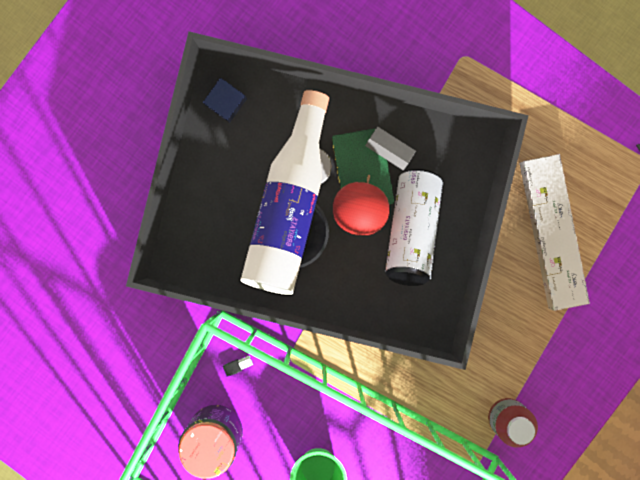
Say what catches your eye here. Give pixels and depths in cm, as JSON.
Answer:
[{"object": "bottle", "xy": [513, 422], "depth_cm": 138.8}, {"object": "cube", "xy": [225, 100], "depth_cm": 145.0}]

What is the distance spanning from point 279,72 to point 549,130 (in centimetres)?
34.3

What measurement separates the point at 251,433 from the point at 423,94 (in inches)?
18.57

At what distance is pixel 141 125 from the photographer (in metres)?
1.491

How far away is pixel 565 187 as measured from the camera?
4.771 ft

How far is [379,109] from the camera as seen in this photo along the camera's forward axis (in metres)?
1.487

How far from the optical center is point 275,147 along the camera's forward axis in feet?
4.879

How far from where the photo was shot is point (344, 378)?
1.484 m

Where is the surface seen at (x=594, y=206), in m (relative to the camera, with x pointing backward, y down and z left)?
(-1.491, -0.042, -0.341)

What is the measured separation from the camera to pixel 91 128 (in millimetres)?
1491

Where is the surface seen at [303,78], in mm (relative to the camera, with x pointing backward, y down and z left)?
(-1487, -200, 20)

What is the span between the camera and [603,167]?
1491 mm

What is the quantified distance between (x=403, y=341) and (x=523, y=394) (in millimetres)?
164

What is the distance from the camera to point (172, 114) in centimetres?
137.0

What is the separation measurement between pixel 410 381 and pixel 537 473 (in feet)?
0.642
